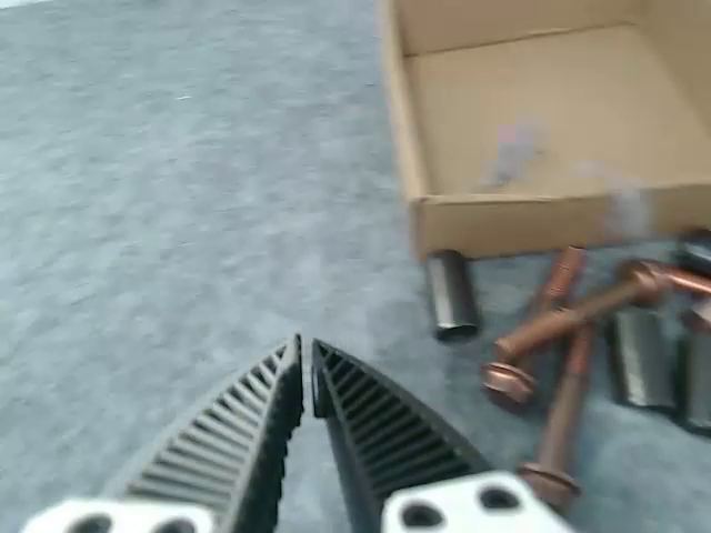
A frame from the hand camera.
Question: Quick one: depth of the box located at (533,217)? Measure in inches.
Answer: 7.6

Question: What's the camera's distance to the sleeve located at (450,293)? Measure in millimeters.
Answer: 187

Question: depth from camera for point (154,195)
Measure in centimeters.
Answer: 24.7

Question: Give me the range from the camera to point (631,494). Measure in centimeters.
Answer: 15.7

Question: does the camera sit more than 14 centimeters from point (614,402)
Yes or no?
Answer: Yes

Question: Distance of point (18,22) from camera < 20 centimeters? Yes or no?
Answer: No

